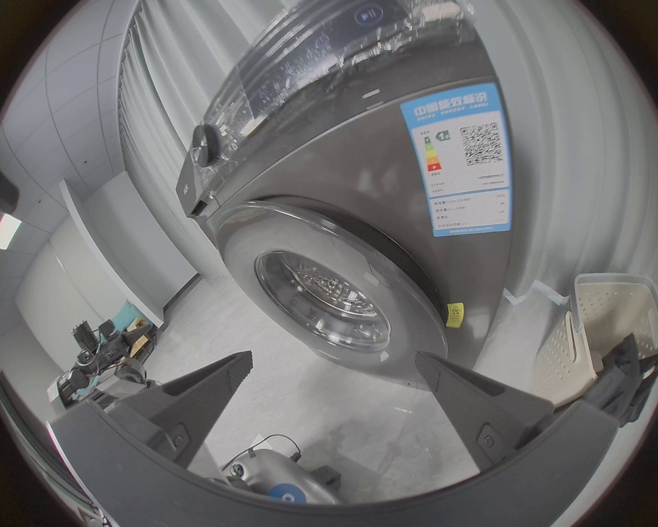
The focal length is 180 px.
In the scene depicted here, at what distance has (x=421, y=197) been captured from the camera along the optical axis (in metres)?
0.130

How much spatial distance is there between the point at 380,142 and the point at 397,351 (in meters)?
0.292

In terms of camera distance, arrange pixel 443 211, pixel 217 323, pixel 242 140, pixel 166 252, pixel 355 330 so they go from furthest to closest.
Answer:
pixel 166 252 → pixel 217 323 → pixel 355 330 → pixel 242 140 → pixel 443 211

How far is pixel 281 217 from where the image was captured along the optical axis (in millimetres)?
166

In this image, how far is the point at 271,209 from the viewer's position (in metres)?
0.165

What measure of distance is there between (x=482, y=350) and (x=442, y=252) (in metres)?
0.219

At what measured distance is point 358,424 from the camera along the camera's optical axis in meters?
0.482

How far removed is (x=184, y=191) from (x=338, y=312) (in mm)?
495

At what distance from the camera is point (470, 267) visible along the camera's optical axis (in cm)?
14.5

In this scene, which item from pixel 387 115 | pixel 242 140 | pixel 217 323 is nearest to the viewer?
pixel 387 115

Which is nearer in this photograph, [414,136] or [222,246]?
[414,136]

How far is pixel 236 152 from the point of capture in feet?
0.564

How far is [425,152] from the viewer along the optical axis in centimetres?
10.5

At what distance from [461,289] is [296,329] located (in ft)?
1.402

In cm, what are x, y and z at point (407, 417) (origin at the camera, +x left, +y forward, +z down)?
(-25.6, 43.5, 50.0)

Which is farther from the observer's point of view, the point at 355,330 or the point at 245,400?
the point at 245,400

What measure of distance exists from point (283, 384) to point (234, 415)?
34.2 centimetres

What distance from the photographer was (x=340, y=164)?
143 millimetres

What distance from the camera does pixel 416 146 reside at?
0.344 ft

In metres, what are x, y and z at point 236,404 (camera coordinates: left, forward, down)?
(0.487, 0.722, 0.745)

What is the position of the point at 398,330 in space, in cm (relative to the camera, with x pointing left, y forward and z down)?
(-9.2, 21.8, 8.9)

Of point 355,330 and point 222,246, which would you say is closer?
point 222,246

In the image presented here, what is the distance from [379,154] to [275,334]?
1124mm
